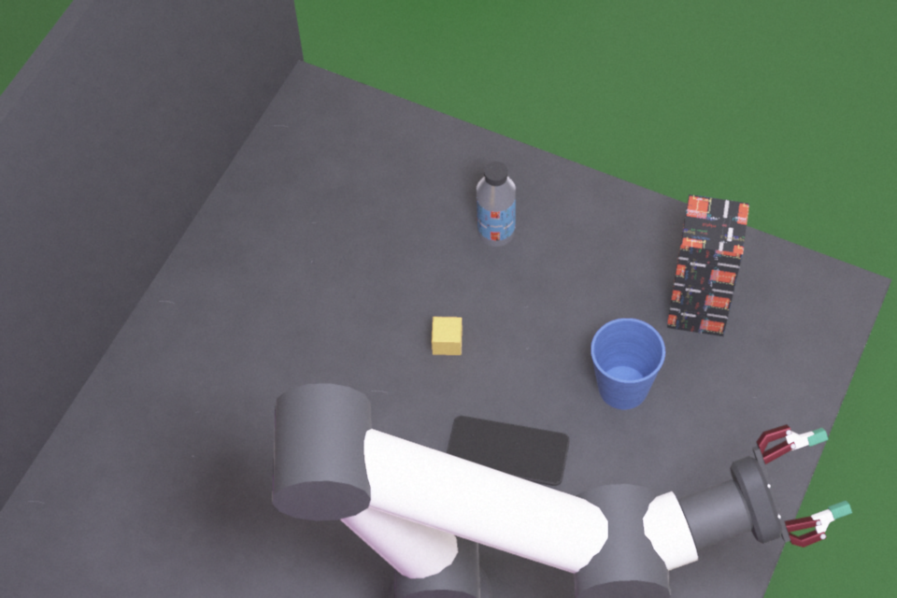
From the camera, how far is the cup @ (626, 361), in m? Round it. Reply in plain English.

I'd say 2.1 meters.

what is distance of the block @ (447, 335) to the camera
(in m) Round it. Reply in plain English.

Maybe 2.1 meters.

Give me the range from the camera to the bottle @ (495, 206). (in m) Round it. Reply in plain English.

It's about 2.1 meters away.

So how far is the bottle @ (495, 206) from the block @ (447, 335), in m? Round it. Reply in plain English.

They're about 0.2 meters apart.

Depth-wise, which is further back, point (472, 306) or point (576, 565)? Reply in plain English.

That's point (472, 306).

